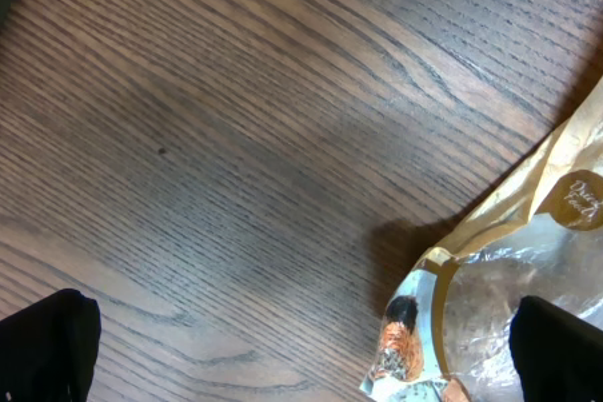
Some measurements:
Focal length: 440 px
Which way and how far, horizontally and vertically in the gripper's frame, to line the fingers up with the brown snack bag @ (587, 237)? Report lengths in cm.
You'd move 10.8 cm to the right and 2.3 cm down.

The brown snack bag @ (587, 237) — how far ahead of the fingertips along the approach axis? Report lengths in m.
Still 0.062 m.

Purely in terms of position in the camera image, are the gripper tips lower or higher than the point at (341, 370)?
In the camera image, the gripper tips appear higher than the point at (341, 370).

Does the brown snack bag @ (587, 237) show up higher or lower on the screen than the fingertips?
In the image, the brown snack bag @ (587, 237) appears higher than the fingertips.

